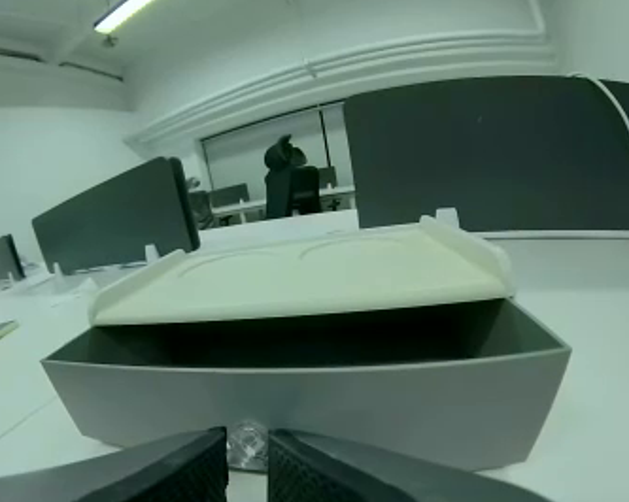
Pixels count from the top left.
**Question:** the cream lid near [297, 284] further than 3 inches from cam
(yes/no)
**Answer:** yes

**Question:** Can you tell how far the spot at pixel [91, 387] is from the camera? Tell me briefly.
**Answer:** Its depth is about 3.9 inches.

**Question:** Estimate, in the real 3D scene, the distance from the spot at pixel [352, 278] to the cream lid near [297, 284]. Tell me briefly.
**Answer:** Estimated: 1.1 inches.

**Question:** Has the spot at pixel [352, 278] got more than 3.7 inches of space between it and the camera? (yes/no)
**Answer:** yes

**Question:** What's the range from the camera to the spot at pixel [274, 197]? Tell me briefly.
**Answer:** Roughly 64.8 inches.

